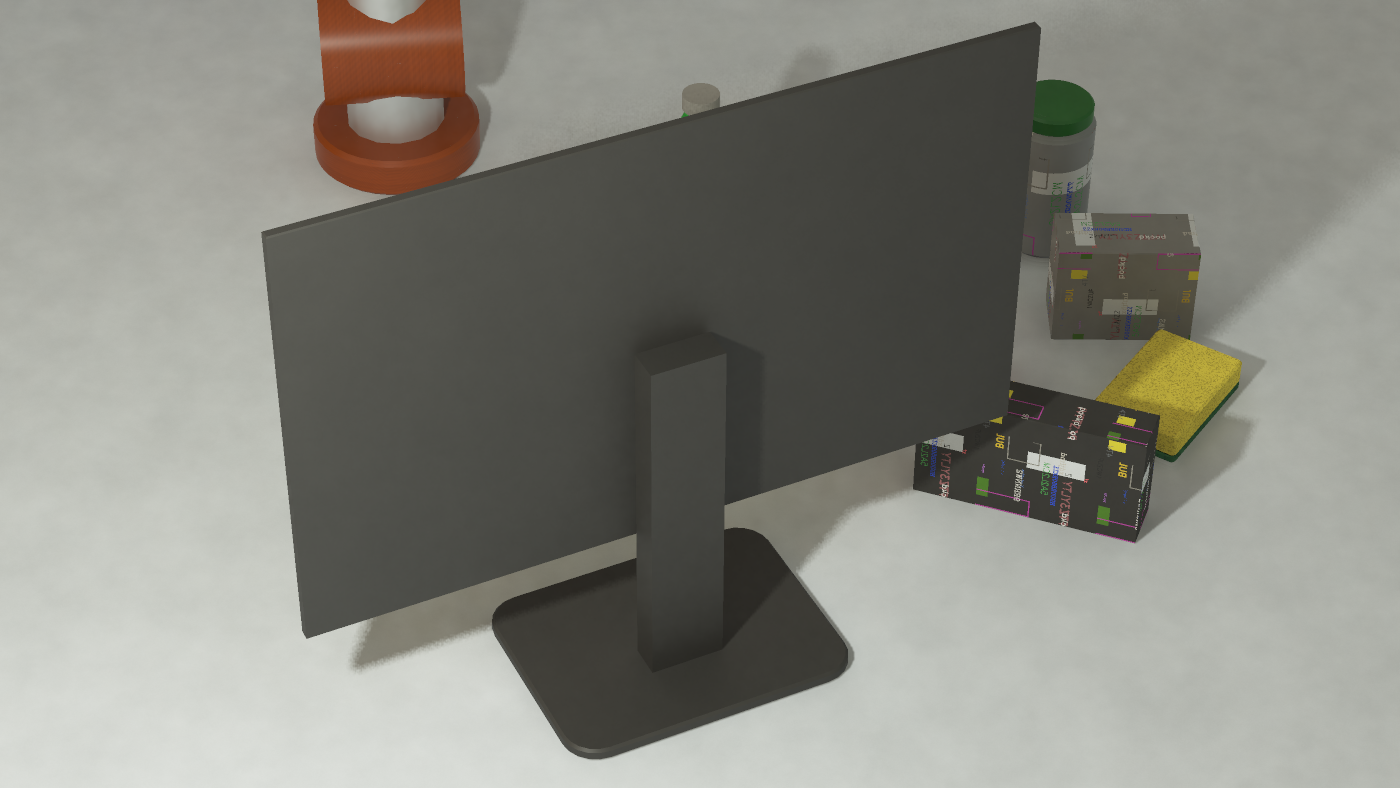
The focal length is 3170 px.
(1) How far is the box at x=1122, y=275 from where the picture was taken? Report lengths in metres. Answer in JSON.
Solution: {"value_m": 2.50}
(2) is the spot at x=984, y=451 further away than 1.3 metres from cam
Answer in JSON.
Solution: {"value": true}
(3) Ranking the jar at x=1058, y=160 and the monitor at x=651, y=373 by distance from the camera, which comes out farther? Answer in JSON.
Solution: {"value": "jar"}
(4) the camera and the spot at x=329, y=134 less than 1.6 metres apart? Answer in JSON.
Solution: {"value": false}
